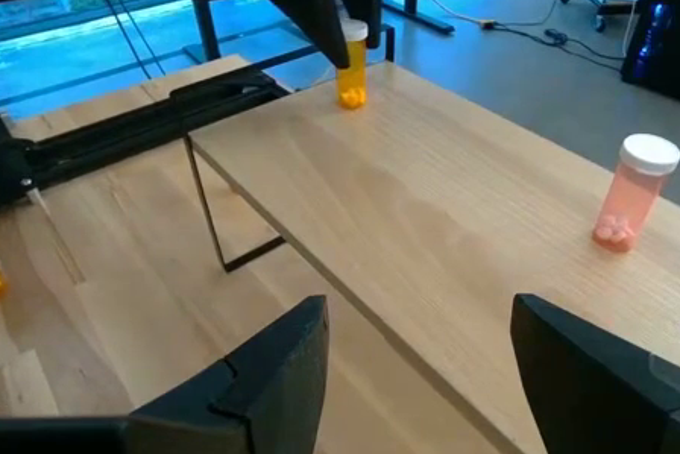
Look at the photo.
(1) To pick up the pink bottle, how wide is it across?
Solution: 23 mm
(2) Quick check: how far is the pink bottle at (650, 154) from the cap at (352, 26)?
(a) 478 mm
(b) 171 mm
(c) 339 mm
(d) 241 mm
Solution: (d)
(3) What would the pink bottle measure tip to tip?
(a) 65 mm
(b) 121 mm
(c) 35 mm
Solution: (a)
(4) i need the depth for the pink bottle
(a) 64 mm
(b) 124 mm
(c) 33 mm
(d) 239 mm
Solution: (d)
